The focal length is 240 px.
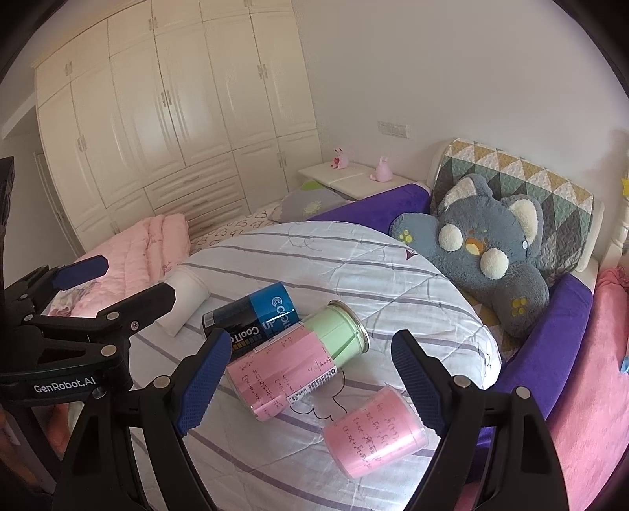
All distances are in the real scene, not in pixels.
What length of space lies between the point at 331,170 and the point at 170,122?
1338 mm

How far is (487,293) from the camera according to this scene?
59.0 cm

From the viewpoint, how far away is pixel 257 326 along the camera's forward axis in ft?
0.853

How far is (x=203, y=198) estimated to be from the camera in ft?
6.063

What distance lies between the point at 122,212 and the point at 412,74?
226.5 cm

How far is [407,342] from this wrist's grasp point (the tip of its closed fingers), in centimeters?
5.2

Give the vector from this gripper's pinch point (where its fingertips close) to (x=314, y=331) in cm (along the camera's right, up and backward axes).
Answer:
(0.3, -2.2, -9.4)

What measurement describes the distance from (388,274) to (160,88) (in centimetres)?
205.7

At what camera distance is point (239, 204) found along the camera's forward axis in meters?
2.028

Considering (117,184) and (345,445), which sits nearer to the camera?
(345,445)

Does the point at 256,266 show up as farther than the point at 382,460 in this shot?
Yes

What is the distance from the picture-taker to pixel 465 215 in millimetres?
665

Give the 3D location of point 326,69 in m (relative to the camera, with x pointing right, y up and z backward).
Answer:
(0.127, 1.538, -1.392)

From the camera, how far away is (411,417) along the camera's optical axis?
144mm

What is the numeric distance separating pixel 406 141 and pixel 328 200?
1.924 feet

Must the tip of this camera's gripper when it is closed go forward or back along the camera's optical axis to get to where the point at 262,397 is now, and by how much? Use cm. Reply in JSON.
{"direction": "forward", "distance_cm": 5.8}

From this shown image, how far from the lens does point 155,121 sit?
132.8 cm

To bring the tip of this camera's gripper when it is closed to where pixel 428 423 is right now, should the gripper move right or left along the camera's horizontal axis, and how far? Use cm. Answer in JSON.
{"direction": "right", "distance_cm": 4.2}

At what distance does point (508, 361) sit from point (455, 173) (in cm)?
70.4

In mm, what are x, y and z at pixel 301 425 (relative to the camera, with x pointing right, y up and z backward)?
(-9, -154, -205)

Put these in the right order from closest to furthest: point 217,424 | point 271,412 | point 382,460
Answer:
point 382,460
point 271,412
point 217,424

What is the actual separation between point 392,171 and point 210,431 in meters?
1.443

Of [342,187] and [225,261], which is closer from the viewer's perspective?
[225,261]

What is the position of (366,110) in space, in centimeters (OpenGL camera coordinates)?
(36.8, 104.8, -132.0)

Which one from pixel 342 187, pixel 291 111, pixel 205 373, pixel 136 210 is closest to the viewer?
pixel 205 373

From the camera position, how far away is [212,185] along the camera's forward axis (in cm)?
183.4

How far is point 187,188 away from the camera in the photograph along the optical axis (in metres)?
1.738
